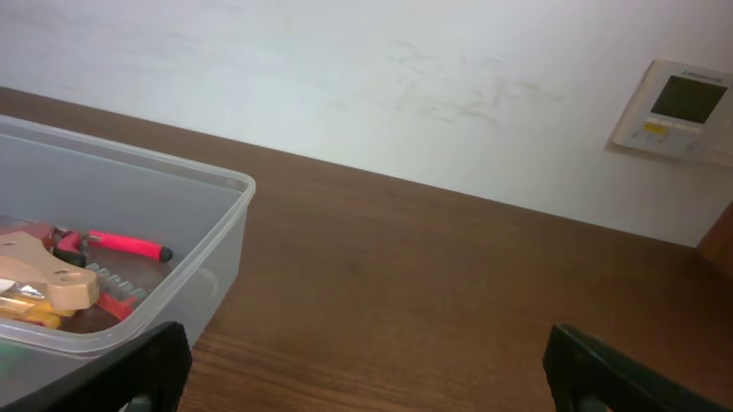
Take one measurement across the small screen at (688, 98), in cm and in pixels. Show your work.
Actual span ≈ 5.4 cm
Endpoints: (683, 119), (694, 80)
Apparent span = √((694 − 683)² + (119 − 80)²) = 41 px
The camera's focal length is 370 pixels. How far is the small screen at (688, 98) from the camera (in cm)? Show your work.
Depth = focal length × actual span / apparent span = 370 × 5.4 / 41 = 48.7 cm
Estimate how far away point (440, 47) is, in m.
0.535
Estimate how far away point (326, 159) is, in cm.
63.7
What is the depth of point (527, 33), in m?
0.513
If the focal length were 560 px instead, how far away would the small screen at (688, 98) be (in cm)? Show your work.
Depth = focal length × actual span / apparent span = 560 × 5.4 / 41 = 73.8 cm
